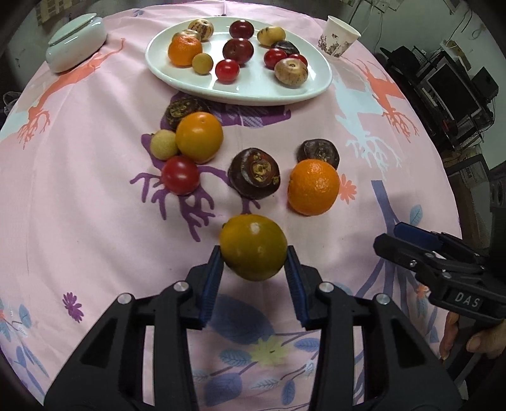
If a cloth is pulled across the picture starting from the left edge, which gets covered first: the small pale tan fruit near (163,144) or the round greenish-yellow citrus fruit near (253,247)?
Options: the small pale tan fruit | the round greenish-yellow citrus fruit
the small pale tan fruit
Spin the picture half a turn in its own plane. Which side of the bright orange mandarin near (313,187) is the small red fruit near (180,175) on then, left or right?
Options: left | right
right
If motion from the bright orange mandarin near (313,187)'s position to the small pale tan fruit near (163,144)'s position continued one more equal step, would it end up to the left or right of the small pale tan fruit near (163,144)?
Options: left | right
left
